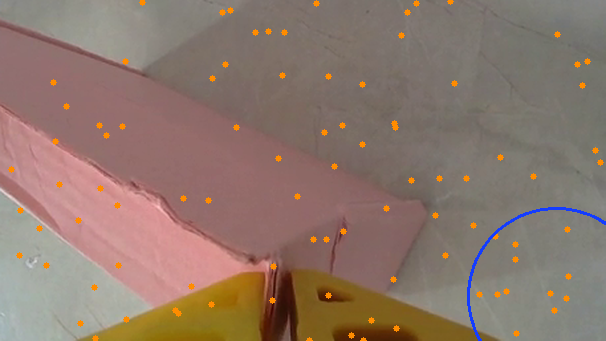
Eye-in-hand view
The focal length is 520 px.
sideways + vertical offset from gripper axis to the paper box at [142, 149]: 3.3 centimetres to the left, 0.5 centimetres up
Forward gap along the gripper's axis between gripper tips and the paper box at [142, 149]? 4.4 centimetres
